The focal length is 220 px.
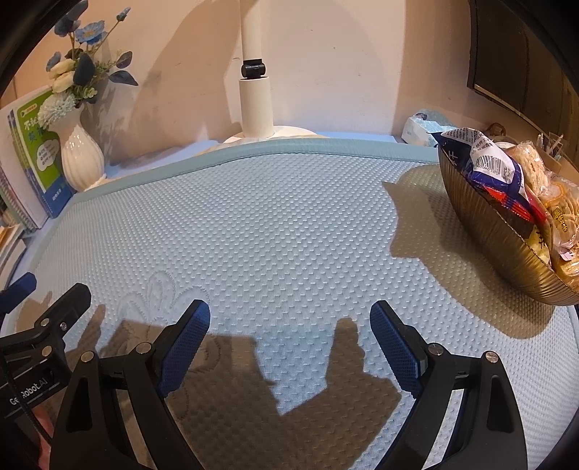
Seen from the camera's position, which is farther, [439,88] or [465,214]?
[439,88]

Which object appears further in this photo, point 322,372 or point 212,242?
point 212,242

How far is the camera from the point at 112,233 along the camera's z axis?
0.648 feet

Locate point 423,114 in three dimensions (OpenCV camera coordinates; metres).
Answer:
(0.258, -0.241, 0.312)

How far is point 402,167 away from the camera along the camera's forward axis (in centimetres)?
26.1

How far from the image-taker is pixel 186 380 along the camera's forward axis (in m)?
0.11

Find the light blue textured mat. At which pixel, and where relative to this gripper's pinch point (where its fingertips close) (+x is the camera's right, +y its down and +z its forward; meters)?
(271,224), offset (-0.015, -0.051, 0.066)

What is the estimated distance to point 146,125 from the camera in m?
0.34

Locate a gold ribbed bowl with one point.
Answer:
(499, 231)

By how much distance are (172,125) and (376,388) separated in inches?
19.42

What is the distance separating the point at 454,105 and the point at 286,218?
1.550 feet

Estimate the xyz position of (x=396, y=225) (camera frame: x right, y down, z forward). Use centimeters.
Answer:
(10.2, -1.5, 19.1)

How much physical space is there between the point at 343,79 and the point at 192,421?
1.568 feet

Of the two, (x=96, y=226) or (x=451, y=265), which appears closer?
(x=451, y=265)

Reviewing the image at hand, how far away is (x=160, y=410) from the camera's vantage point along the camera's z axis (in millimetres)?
41

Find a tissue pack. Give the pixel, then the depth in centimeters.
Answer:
(423, 130), 29.3 centimeters

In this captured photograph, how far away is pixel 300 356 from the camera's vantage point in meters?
0.12

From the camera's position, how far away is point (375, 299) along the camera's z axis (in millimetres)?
143

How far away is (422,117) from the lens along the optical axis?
31.3 centimetres

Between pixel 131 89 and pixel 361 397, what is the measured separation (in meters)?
0.55
